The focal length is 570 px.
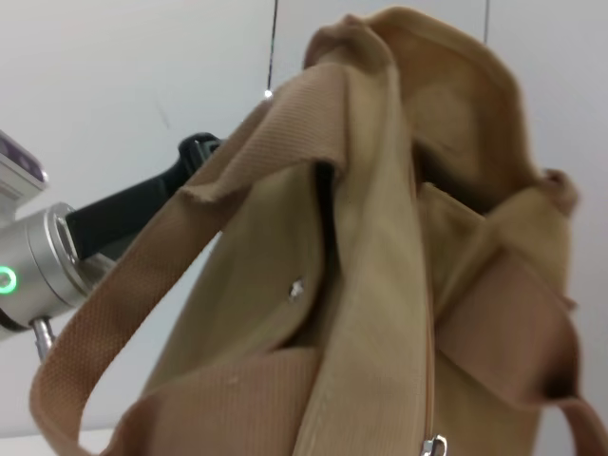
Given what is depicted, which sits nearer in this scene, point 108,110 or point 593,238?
point 593,238

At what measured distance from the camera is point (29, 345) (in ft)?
2.395

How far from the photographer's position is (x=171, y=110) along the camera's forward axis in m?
0.848

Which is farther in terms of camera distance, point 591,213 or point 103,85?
point 103,85

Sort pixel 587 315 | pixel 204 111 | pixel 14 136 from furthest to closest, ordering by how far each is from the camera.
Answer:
pixel 204 111 → pixel 14 136 → pixel 587 315

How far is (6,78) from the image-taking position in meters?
0.702

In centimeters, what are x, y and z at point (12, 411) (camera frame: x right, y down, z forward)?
(-36.6, 22.5, 71.4)

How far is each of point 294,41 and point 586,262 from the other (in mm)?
592

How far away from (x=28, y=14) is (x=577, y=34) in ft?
2.095

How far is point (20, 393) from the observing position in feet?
2.363

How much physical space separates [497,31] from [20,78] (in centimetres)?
57.1

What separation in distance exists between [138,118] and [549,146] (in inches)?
21.23

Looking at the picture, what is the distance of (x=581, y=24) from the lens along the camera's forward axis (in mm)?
592

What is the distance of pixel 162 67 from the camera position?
0.840m

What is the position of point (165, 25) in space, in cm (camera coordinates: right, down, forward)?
(-21.1, -29.6, 84.3)

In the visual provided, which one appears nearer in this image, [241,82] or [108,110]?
[108,110]

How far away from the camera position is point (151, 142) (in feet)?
2.714

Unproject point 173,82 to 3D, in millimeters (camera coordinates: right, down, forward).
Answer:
(-202, -216, 851)

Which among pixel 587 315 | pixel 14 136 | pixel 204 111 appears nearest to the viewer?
pixel 587 315

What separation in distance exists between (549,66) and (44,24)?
1.986 feet

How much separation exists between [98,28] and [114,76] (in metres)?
0.065

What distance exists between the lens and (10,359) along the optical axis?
0.711 metres

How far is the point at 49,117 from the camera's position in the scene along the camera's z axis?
736 millimetres
